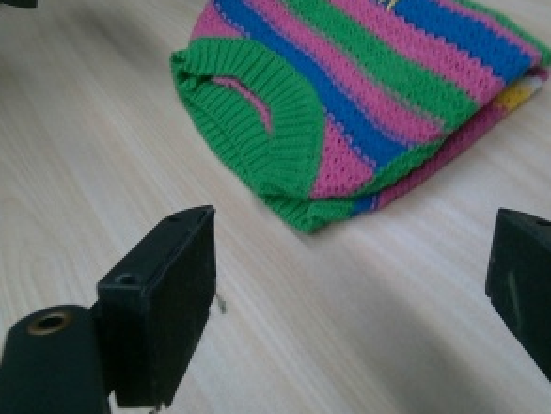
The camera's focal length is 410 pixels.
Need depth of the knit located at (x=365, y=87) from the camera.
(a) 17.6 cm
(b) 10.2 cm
a
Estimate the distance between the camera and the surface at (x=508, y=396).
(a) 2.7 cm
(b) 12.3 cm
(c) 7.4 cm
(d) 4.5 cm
b
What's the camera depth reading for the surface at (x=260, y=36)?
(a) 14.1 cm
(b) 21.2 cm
b
